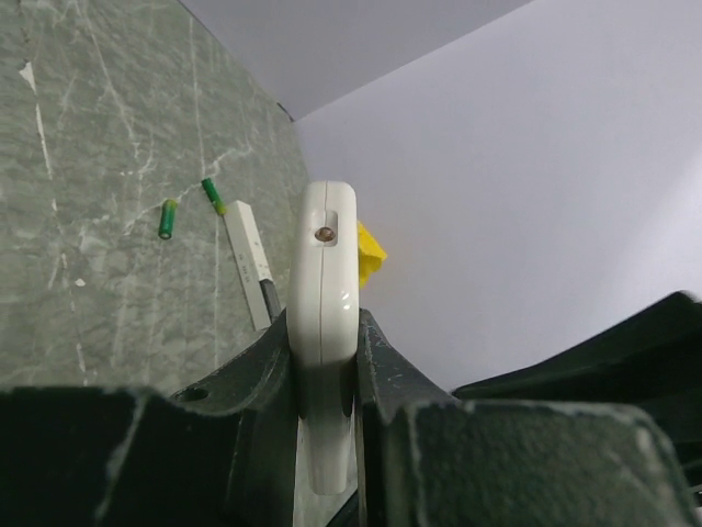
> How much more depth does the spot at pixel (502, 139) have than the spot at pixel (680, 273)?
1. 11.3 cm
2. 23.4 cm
1. 11.3 cm
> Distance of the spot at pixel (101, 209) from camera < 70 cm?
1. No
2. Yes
2. Yes
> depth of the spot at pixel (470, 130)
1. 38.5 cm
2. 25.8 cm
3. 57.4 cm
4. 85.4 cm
4. 85.4 cm
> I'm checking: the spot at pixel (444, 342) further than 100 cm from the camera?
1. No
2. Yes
1. No
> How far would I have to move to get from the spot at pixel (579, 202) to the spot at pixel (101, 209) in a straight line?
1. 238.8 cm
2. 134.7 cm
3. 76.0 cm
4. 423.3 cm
3. 76.0 cm
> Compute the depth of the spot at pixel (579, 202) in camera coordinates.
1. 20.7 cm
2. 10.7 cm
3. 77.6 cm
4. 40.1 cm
3. 77.6 cm
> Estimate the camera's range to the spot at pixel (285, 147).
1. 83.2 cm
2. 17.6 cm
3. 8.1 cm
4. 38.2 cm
1. 83.2 cm
